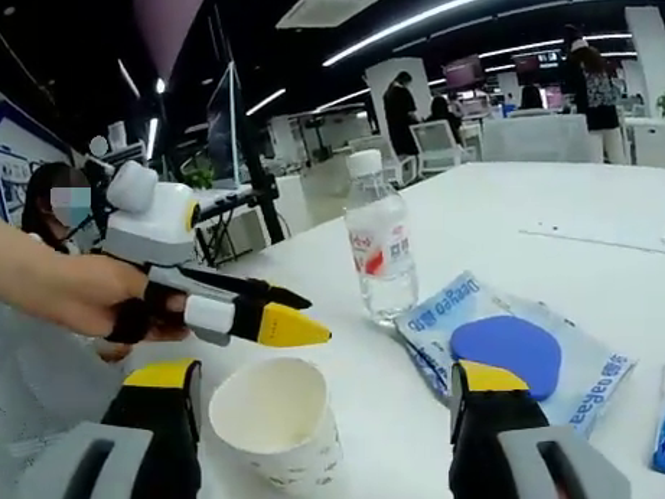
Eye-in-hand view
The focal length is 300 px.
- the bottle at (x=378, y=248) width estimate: 5 centimetres
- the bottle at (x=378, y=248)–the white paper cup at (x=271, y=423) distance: 17 centimetres
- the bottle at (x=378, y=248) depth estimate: 27 centimetres
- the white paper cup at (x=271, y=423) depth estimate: 16 centimetres
